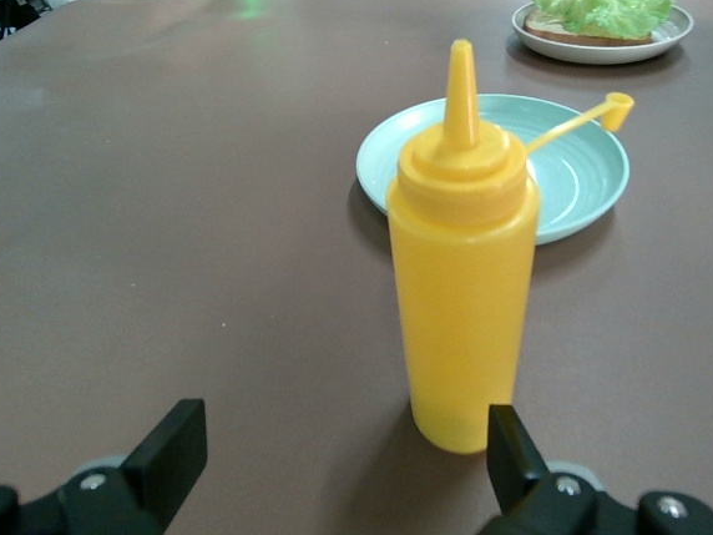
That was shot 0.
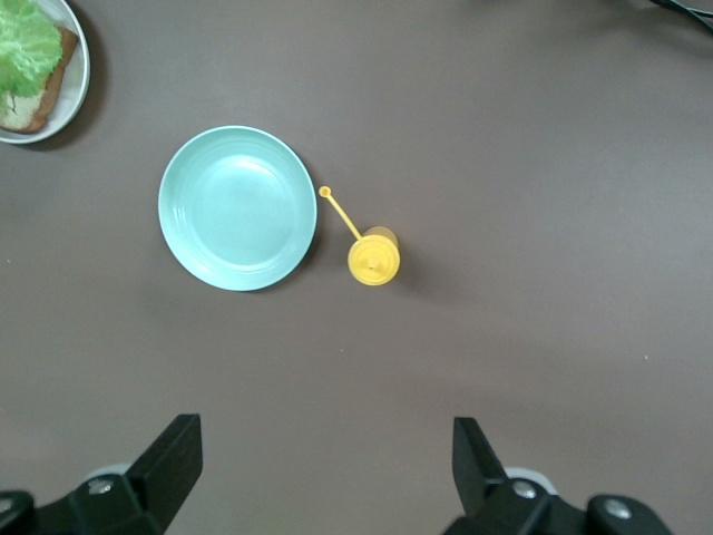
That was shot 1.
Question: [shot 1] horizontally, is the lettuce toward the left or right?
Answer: Left.

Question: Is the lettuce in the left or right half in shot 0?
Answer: Right.

